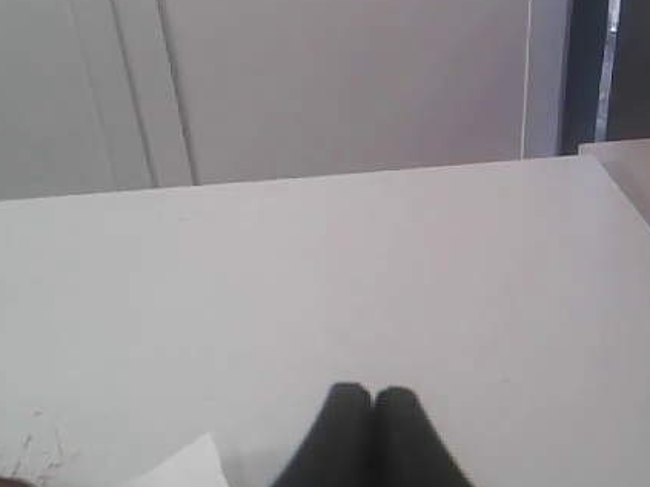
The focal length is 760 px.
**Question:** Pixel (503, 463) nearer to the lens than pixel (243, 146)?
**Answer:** yes

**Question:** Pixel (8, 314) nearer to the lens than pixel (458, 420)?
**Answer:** no

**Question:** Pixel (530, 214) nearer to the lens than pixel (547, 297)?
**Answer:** no

